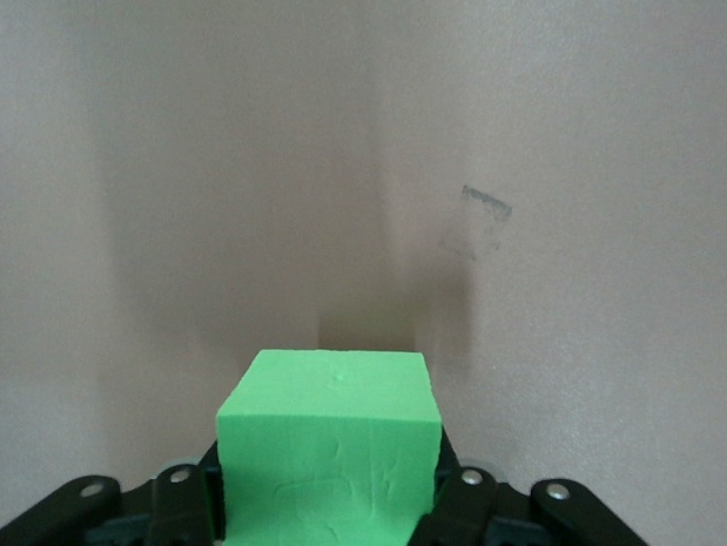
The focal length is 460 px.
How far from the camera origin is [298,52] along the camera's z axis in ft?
0.565

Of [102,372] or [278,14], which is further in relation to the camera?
[102,372]

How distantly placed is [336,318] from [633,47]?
0.471 feet

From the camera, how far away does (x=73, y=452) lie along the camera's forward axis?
0.211 m

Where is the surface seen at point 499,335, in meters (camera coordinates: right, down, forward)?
(0.052, 0.024, 0.174)

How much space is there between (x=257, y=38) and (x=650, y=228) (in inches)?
6.34

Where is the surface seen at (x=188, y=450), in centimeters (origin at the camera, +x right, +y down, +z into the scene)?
(-7.8, 7.9, 20.1)

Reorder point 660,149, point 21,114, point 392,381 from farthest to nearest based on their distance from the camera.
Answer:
point 21,114 → point 660,149 → point 392,381

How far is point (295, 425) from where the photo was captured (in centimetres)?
11.6

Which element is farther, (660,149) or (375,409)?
(660,149)

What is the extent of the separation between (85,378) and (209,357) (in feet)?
0.206

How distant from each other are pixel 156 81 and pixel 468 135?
0.409 feet

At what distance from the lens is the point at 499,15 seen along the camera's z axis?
0.160m

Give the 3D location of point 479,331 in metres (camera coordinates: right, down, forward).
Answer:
(0.045, 0.023, 0.175)

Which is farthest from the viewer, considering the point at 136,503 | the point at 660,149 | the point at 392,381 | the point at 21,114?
the point at 21,114

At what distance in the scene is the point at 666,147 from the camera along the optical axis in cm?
15.7

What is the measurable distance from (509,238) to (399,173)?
4.8 cm

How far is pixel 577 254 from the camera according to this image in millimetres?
166

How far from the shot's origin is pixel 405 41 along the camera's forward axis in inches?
6.52

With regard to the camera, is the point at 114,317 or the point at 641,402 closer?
the point at 641,402

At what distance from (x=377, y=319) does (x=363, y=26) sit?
11.0 centimetres

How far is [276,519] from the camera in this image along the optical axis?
0.394 feet

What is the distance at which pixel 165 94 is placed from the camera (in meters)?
0.182
